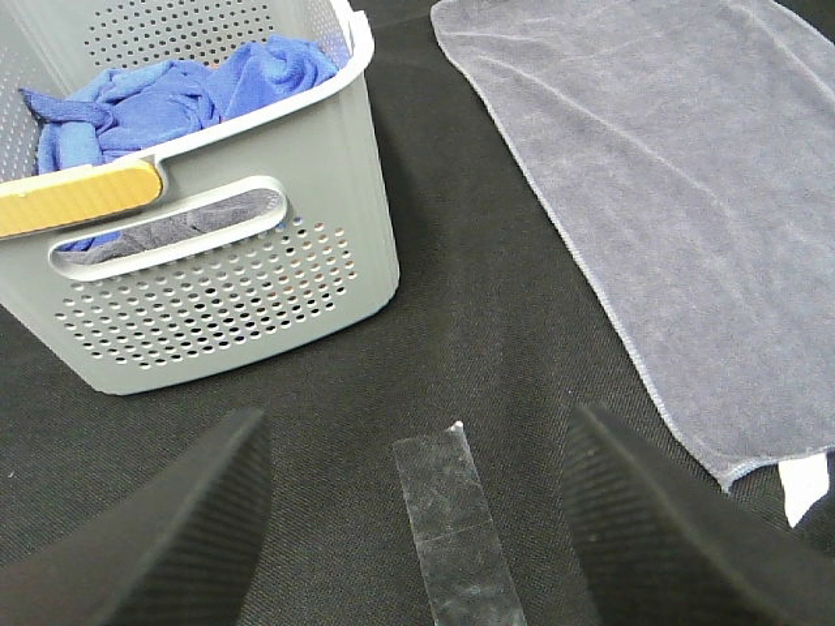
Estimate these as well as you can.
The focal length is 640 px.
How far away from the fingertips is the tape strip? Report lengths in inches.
10.3 inches.
